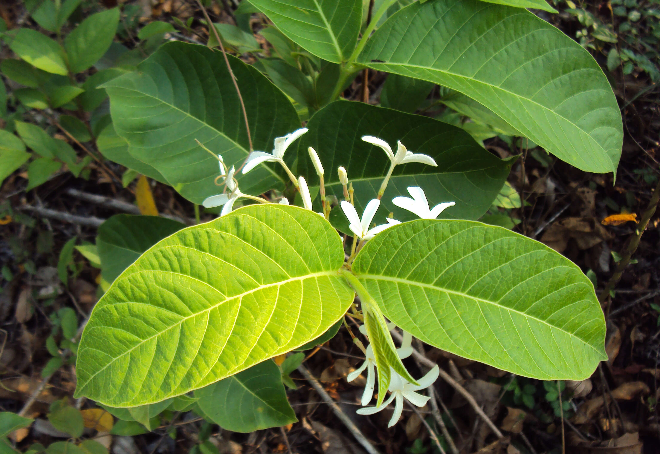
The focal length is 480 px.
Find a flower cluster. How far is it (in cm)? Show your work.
Pixel: (359, 239)
Edges: (298, 131), (425, 402)
Size in pixels = √((425 - 298)² + (402 - 131)²) = 299 px
Physical size ≈ 15.1 cm
Depth = focal length · physical size / size in pixels = 480 · 15.1 / 299 = 24.2 cm
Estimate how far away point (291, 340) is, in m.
0.172
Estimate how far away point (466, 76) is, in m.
0.252
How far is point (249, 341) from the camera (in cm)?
17.2
